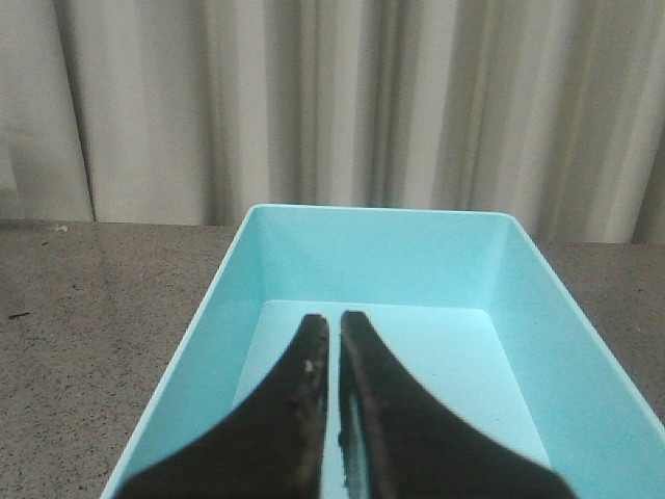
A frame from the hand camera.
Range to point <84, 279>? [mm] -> 543 mm.
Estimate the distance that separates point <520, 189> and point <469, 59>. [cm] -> 17.2 cm.
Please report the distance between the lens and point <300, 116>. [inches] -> 25.4 in.
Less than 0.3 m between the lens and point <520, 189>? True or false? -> False.
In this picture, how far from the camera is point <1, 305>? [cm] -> 49.7 cm.
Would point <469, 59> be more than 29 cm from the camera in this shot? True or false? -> True.
